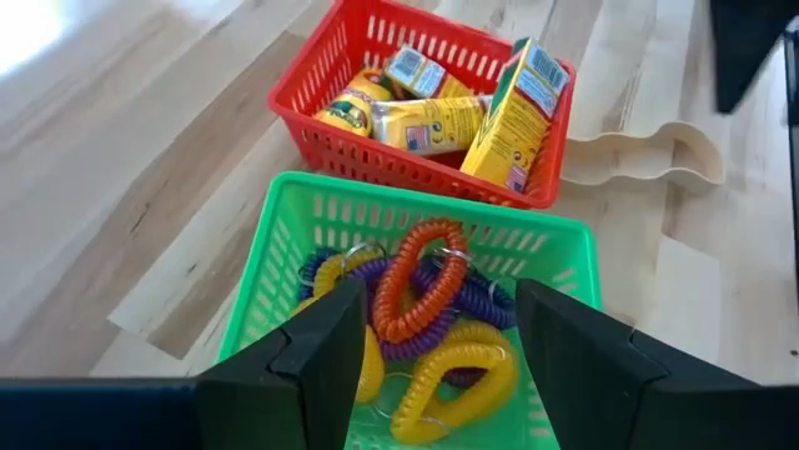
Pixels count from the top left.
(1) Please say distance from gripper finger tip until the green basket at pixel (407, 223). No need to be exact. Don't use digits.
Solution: ten centimetres
